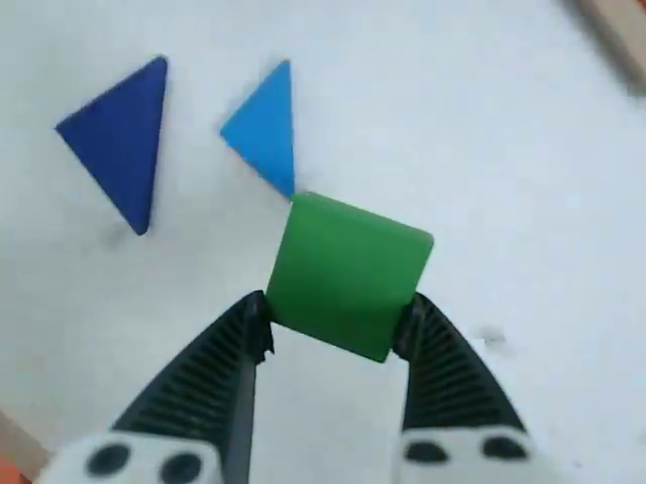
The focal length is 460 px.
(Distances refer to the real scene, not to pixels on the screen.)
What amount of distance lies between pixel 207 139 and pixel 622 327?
18.1 centimetres

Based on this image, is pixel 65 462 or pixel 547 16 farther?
pixel 547 16

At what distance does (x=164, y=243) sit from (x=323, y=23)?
0.332ft

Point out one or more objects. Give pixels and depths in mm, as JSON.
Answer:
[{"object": "dark blue triangle", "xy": [119, 133], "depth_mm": 162}, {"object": "green square", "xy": [348, 270], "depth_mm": 120}, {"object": "light blue triangle", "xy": [264, 127], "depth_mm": 156}]

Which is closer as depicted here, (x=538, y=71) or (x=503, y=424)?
(x=503, y=424)

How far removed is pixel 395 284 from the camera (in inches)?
4.67

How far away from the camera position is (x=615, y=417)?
0.687 feet

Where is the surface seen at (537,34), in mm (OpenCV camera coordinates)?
(69, -63, 144)

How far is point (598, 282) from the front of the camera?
0.179 meters

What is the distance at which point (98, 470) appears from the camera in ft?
0.236

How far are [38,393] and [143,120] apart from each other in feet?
0.500

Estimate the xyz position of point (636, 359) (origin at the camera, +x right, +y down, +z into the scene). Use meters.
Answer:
(0.136, 0.053, 0.195)

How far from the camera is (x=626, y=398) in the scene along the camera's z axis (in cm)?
20.4

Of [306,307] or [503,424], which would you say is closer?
[503,424]

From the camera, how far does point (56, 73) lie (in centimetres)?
16.0

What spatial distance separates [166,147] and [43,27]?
0.055 metres

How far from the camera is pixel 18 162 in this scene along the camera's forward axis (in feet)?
0.579

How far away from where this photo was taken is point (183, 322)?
0.650 ft
